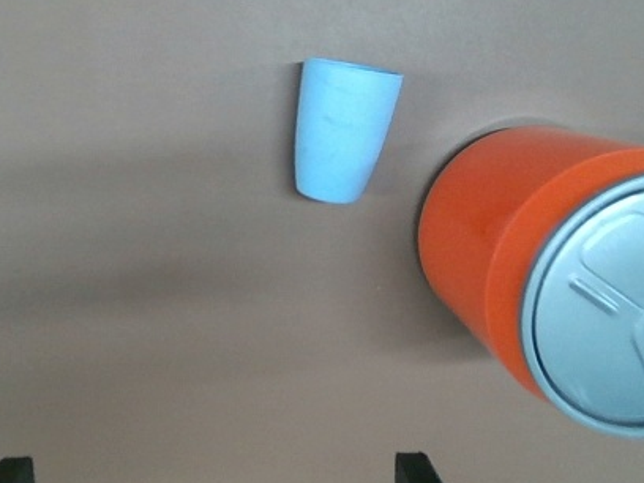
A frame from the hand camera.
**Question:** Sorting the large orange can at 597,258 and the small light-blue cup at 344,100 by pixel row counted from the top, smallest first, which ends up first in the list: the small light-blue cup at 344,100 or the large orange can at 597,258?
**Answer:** The small light-blue cup

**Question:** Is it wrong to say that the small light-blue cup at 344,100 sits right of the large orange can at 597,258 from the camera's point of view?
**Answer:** Yes

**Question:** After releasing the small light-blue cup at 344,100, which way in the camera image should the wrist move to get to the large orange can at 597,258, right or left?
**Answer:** Right

